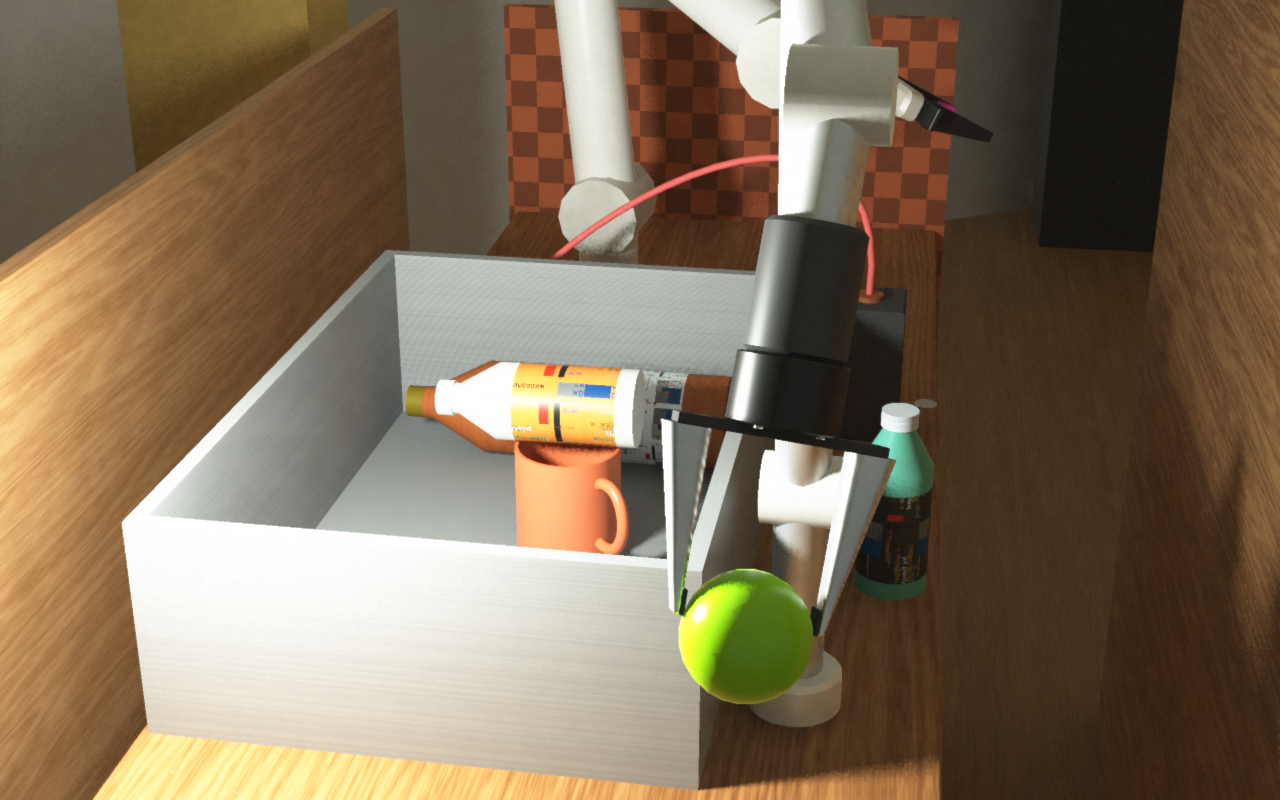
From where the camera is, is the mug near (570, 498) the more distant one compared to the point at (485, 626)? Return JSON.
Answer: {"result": true}
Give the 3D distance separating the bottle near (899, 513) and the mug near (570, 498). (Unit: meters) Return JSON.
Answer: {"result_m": 0.27}
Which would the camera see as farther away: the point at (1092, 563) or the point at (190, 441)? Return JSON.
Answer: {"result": "point at (1092, 563)"}
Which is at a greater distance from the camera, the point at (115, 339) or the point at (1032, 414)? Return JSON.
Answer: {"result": "point at (1032, 414)"}
